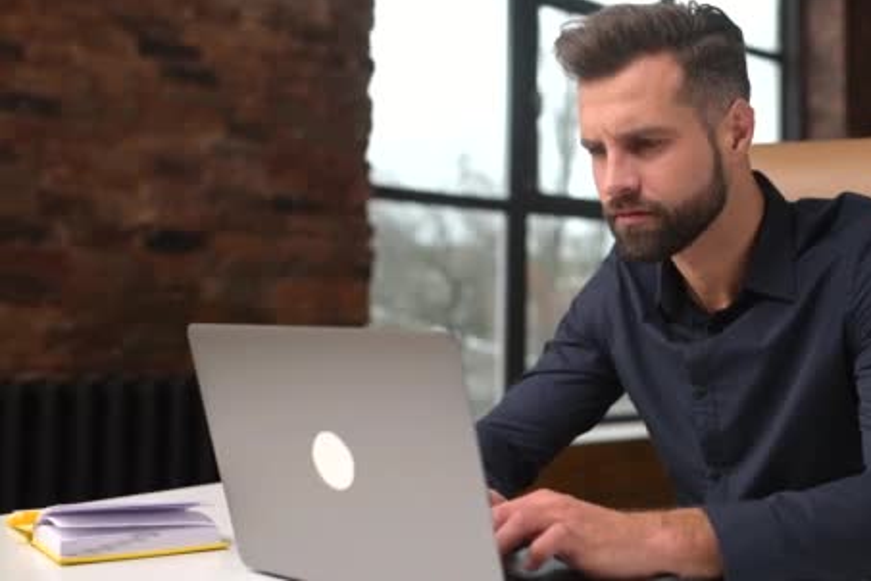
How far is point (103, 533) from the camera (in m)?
1.199
